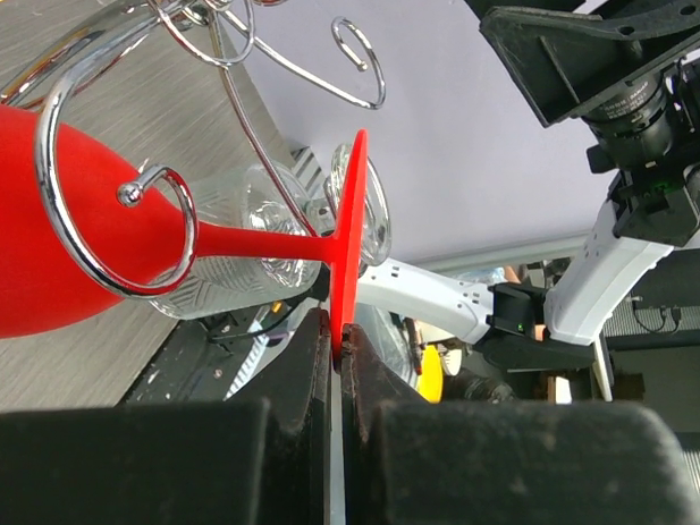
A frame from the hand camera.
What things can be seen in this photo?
A red wine glass, clear glassware, a curly metal rack, a white and black robot arm, and dark gripper fingers are in view.

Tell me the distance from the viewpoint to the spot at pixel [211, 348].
around 58 cm

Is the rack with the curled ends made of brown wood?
No, the rack with the curled ends is made of shiny silver metal.

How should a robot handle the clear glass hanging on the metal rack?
Gently, with a light grip.

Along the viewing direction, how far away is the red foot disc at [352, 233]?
around 14 cm

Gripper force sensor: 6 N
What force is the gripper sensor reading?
The gripper force sensor reads 6 N.

